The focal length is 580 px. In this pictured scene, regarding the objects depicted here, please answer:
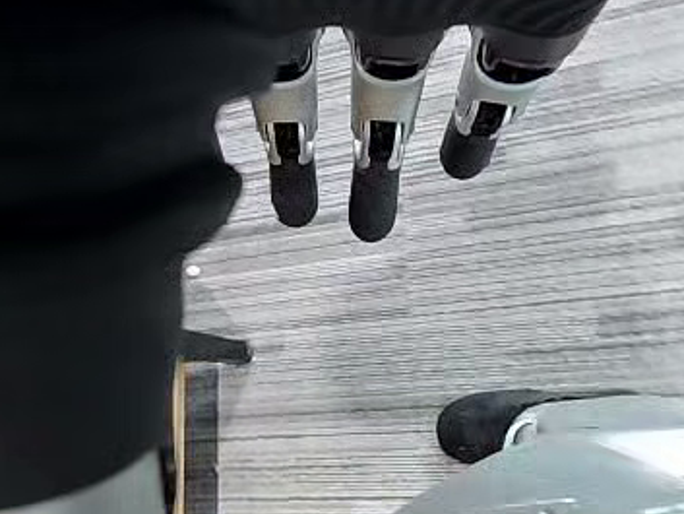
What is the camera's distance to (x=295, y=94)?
0.404 feet

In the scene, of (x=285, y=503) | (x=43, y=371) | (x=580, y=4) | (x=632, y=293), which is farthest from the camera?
(x=285, y=503)

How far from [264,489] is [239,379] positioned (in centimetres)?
11.4

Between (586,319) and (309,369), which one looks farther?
(309,369)

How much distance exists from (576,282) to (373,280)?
193 mm

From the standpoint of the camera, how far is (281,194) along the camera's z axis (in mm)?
173

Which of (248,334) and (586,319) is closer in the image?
(586,319)

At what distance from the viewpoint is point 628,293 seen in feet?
1.711

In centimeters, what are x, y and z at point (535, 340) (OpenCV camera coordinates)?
(17.7, 7.6, 54.0)

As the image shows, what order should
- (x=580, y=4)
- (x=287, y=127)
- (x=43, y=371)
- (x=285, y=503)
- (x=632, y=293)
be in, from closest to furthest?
(x=43, y=371) → (x=580, y=4) → (x=287, y=127) → (x=632, y=293) → (x=285, y=503)

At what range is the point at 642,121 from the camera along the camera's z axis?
54.3cm

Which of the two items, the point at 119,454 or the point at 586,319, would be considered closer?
the point at 119,454

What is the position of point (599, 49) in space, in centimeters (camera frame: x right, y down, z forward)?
(25.0, -20.2, 56.8)

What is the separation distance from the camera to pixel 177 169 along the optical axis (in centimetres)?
5.3

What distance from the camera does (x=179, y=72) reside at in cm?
4.7

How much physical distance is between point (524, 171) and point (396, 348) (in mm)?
213

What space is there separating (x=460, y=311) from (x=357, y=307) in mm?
104

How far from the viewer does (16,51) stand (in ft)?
0.129

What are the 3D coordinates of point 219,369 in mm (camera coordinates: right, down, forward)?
(-134, 122, 638)

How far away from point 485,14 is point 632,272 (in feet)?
1.666

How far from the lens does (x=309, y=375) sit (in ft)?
1.980

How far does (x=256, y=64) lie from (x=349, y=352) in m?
0.550

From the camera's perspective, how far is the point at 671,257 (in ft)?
1.694
